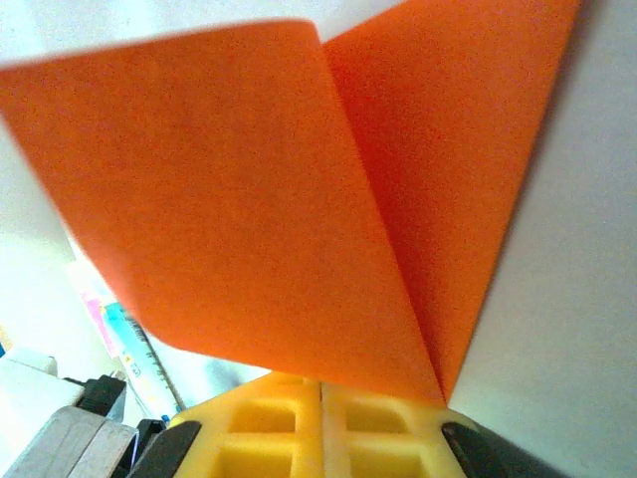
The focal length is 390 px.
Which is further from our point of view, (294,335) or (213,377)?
(213,377)

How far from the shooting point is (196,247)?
68 mm

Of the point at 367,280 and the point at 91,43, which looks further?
the point at 91,43

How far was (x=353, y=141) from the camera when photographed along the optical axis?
0.062 metres

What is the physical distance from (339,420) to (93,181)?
5.6 cm

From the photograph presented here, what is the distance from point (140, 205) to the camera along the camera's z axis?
0.064 meters

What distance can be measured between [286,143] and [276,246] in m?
0.017

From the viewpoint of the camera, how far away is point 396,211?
6.2cm

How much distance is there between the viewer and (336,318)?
7.0 cm

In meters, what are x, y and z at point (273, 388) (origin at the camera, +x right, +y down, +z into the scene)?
(-0.008, 0.029, 0.075)

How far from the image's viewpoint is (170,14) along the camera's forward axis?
0.092 m

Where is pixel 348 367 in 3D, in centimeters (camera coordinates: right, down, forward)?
(0.6, 2.4, 7.3)

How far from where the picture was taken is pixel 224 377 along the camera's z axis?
180 mm

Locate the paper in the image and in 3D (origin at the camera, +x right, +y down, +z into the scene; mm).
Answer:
[249, 189], at (-11, -8, 62)

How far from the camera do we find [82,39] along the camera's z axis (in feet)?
0.510

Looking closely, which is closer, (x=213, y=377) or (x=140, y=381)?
(x=213, y=377)

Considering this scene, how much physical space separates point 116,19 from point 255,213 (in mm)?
98

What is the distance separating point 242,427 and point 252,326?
18mm
